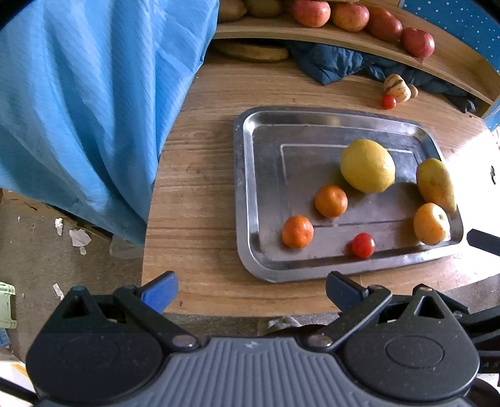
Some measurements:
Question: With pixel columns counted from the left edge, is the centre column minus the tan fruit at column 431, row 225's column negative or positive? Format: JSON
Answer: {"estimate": "negative"}

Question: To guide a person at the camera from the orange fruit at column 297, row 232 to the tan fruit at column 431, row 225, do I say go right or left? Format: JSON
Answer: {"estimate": "right"}

